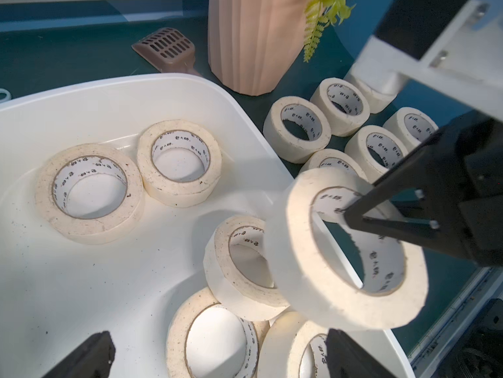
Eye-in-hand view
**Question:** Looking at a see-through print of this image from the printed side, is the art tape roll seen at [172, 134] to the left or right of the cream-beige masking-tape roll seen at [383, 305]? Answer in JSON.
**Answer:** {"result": "left"}

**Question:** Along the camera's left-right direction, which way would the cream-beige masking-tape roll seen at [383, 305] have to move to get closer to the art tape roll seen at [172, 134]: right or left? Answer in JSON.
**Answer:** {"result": "left"}

